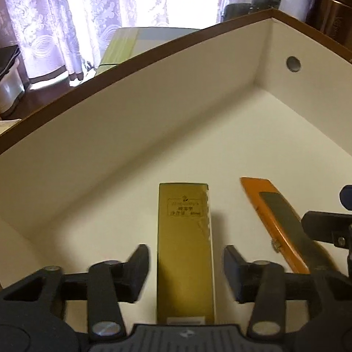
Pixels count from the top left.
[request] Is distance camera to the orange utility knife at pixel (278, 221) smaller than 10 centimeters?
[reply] No
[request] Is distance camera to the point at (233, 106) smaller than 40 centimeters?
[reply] Yes
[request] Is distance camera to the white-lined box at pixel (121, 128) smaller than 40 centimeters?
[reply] Yes
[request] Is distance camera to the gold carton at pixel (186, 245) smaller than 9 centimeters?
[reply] No
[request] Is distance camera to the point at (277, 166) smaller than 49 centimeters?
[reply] Yes
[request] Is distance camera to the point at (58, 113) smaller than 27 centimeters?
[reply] Yes
